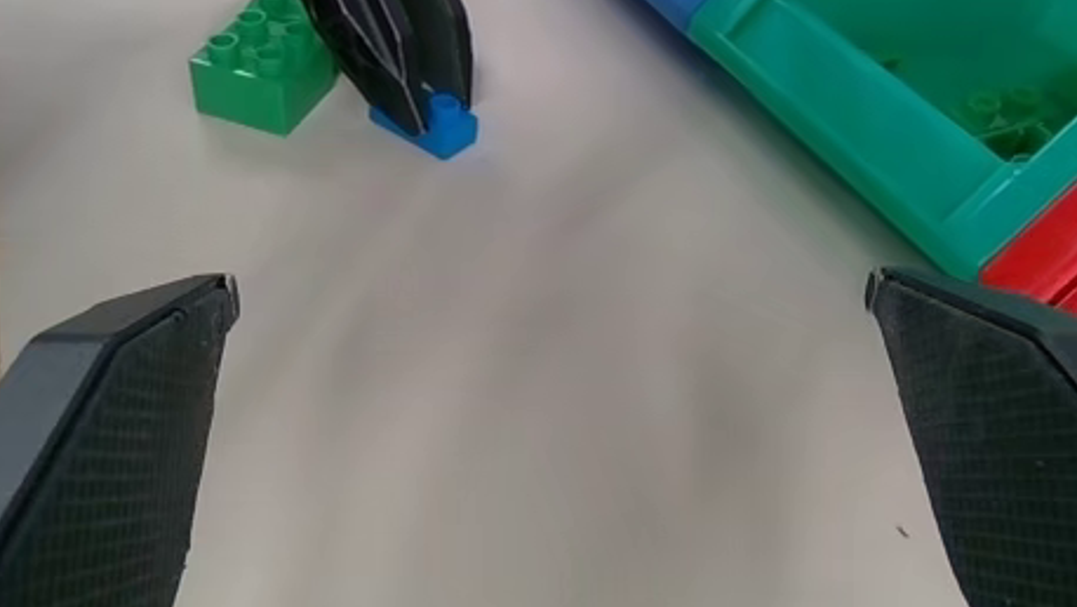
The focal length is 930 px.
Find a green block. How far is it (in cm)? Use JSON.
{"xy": [262, 74], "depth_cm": 26.0}
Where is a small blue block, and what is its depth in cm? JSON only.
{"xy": [457, 125], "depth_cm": 26.7}
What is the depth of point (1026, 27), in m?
0.34
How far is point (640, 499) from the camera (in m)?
0.19
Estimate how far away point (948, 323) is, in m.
0.09
